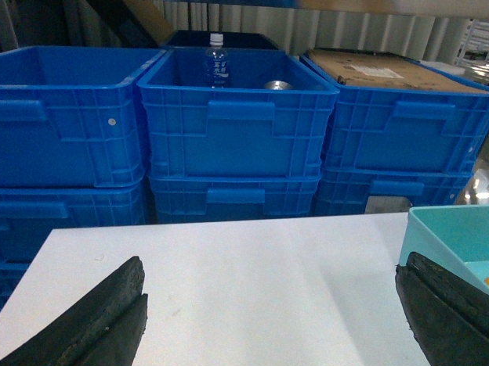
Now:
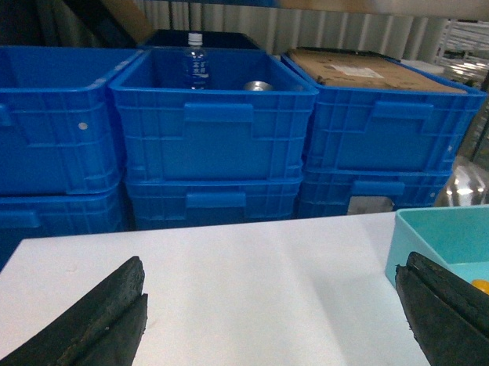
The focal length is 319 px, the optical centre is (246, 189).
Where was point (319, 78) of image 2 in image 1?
[339, 78]
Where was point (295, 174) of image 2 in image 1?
[314, 172]
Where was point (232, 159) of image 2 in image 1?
[252, 156]
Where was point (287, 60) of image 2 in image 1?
[307, 60]
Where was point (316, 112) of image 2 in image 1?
[337, 111]
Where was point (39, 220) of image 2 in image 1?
[68, 212]
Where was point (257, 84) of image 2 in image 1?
[277, 83]
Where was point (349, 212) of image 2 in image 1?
[366, 211]
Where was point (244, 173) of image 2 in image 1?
[263, 170]
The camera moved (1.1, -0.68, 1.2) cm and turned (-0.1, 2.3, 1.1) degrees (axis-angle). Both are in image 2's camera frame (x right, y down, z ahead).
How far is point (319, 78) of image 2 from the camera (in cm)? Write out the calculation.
In image 1: (339, 78)
Lens distortion: small
Without the rotation = (339, 78) rotated by (0.1, -2.3, -1.1) degrees = (323, 77)
Disparity in x = 323 - 319 = 4 px, too small to triangulate
Depth ≈ 58.3 cm
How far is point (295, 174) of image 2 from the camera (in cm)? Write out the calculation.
In image 1: (314, 172)
Lens distortion: small
Without the rotation = (314, 172) rotated by (0.1, -2.3, -1.1) degrees = (300, 170)
Disparity in x = 300 - 295 = 5 px, too small to triangulate
Depth ≈ 56.8 cm
